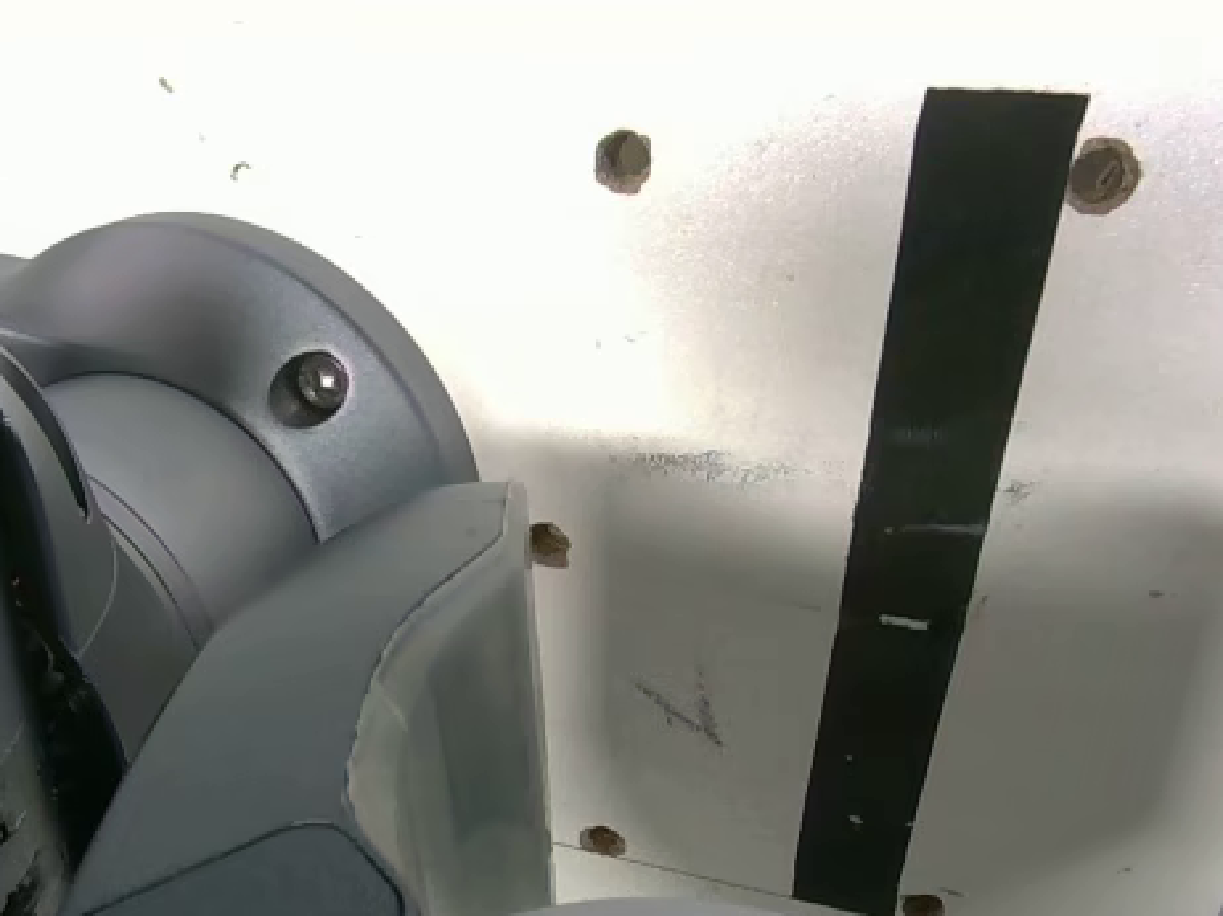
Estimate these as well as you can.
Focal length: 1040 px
What would you say the width of the thin black strip is in mm? It measures about 19 mm.
How far off is the thin black strip from whoever took this picture in mm? Maybe 137 mm.
